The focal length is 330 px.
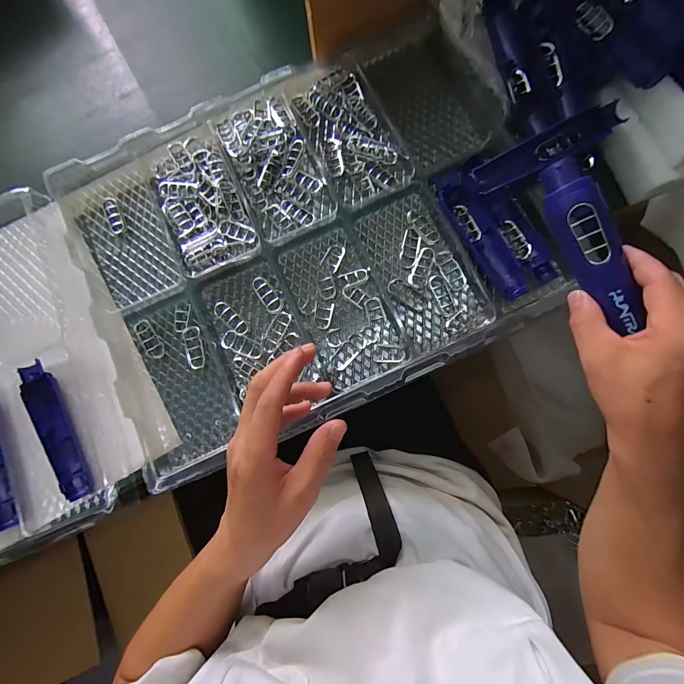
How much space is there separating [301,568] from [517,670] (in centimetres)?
20.4

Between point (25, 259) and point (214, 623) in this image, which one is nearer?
point (214, 623)

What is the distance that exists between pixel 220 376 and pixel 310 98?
15.05 inches

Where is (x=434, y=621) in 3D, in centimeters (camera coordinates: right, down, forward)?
(6.9, 21.1, 24.9)

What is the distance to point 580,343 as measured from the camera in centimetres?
26.9

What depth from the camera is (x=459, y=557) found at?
0.328 m

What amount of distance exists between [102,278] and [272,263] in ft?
0.715

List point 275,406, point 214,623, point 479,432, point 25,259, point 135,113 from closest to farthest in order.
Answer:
point 275,406
point 214,623
point 25,259
point 135,113
point 479,432

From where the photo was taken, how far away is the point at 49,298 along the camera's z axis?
41.0 centimetres

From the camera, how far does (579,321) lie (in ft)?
0.896

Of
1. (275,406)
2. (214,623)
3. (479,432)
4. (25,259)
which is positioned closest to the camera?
(275,406)

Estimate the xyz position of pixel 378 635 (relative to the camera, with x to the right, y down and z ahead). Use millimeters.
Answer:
(28, 223, 251)

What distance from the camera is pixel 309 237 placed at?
41.7cm

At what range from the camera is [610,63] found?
0.372 m

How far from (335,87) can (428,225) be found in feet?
0.760

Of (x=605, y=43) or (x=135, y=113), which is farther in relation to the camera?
(x=135, y=113)

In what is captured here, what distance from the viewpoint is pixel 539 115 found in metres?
0.396

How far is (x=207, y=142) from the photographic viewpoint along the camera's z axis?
0.442 metres

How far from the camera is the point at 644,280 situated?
10.01 inches

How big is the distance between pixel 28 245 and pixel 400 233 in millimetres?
483

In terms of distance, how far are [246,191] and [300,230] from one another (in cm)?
8.8

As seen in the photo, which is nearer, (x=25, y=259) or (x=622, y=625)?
(x=622, y=625)

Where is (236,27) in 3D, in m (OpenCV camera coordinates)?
(-0.172, -0.512, 0.536)
